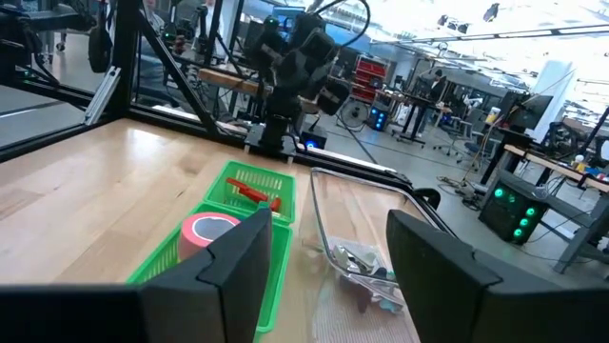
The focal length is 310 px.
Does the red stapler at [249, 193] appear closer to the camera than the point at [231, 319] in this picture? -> No.
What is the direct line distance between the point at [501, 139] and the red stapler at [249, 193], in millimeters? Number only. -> 4273
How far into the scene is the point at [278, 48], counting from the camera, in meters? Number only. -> 0.549
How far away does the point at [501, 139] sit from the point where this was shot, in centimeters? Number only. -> 385.9
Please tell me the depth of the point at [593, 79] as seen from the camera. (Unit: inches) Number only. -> 144.0
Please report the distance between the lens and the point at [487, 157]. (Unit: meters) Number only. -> 4.554
